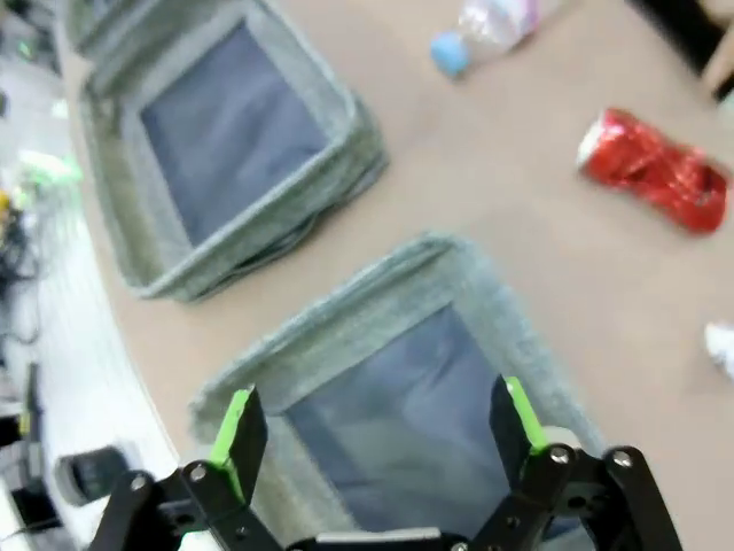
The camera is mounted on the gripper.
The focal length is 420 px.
how much behind the red can at (654,172) is the point at (162,393)
Give it in m. Answer: 0.124
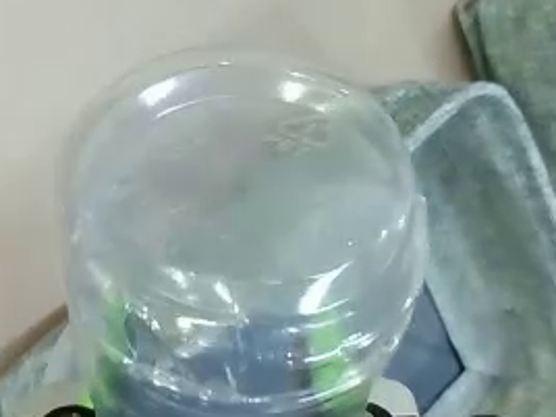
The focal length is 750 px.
how much behind the cup at (239,235) is the point at (44,260)
Give it in m. Answer: 0.227
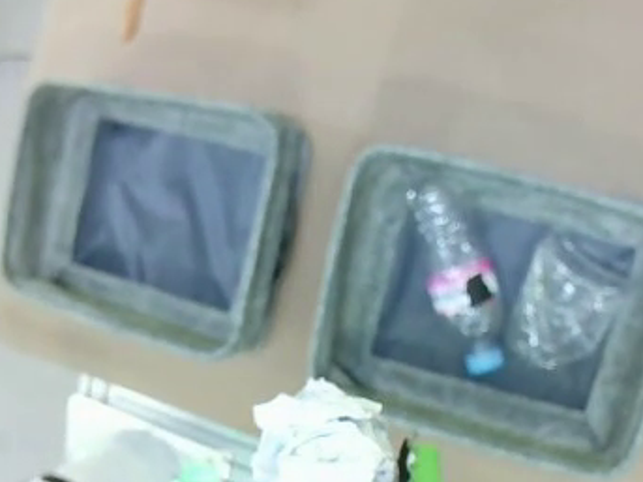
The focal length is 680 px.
how much behind the paper ball at (317,445) is the point at (417,51)
Give it in m. Answer: 0.491
